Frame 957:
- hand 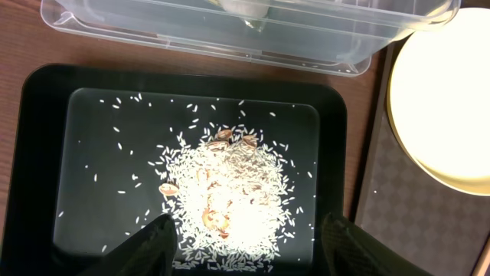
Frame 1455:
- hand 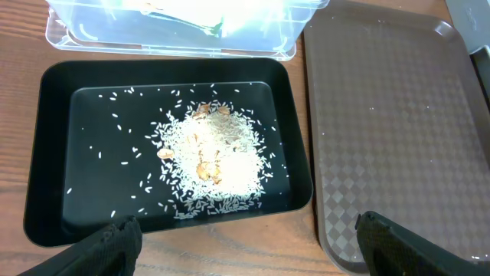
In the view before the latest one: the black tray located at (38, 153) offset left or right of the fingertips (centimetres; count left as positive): 17.9
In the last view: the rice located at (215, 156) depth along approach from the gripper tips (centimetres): 18.5
